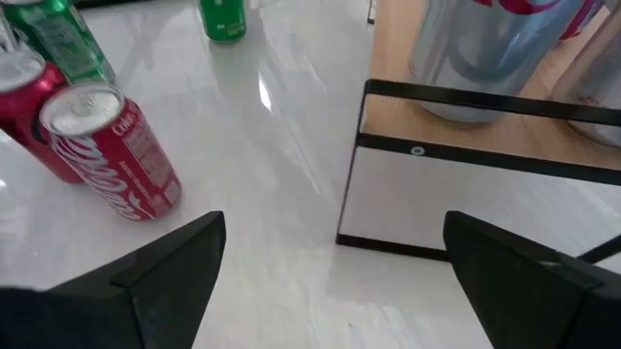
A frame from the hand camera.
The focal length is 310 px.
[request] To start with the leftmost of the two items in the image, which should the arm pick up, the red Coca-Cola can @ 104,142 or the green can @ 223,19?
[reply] The red Coca-Cola can
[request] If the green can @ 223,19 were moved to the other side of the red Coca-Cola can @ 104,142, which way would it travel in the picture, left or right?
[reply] Left
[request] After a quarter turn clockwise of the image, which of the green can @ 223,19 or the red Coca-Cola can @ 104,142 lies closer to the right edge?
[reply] The green can
